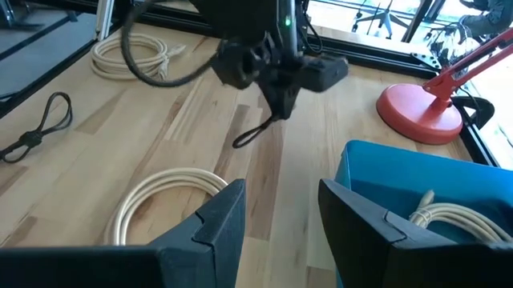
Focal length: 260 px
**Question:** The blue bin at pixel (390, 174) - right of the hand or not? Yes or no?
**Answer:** Yes.

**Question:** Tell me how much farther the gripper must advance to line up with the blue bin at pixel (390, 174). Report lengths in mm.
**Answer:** About 224 millimeters, forward only.

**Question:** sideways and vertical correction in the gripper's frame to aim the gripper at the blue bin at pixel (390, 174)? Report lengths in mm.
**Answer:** It's 167 millimeters right and 110 millimeters down in the gripper's frame.

